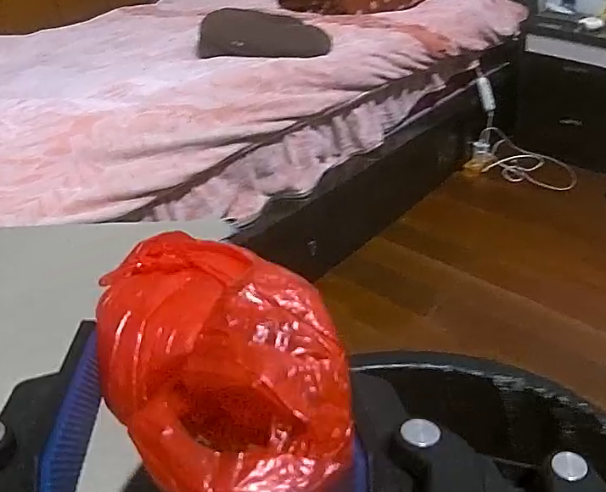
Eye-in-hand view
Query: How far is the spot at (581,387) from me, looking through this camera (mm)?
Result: 914mm
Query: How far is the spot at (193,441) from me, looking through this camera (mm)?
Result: 90mm
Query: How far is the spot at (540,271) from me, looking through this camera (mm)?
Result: 1219mm
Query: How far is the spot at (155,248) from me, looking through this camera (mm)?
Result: 118mm
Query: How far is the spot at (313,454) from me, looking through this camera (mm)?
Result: 87mm
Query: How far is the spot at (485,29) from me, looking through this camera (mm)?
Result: 1560mm
